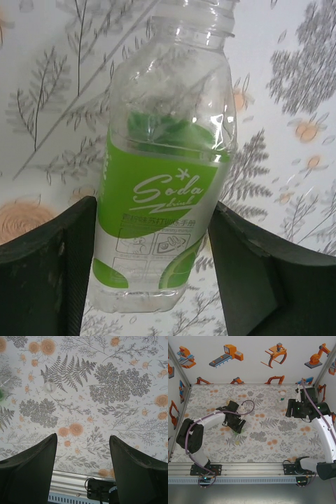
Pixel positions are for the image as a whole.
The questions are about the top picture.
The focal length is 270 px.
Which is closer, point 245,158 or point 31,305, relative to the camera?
point 31,305

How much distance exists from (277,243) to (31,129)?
0.425 feet

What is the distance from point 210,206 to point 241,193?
8.4 cm

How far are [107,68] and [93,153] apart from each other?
0.048m

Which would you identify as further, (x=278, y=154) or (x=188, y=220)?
(x=278, y=154)

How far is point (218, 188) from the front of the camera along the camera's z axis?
11.9cm

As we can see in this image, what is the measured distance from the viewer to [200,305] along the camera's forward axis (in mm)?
252

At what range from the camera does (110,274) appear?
12.6cm

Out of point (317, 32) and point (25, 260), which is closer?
point (25, 260)

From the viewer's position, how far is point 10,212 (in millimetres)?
163

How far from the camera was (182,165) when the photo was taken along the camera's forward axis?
106 millimetres

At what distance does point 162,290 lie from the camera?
0.446 feet

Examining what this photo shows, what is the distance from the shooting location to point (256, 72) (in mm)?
158

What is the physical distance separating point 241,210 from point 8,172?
0.519 feet

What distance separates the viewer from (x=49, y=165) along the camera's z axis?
6.12 inches

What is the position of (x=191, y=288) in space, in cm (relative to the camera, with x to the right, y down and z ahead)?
(2.0, 10.4, 23.8)

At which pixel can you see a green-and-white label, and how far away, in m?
[155,174], 0.106 m

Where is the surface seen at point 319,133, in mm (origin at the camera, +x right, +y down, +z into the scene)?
(101, -23, 190)
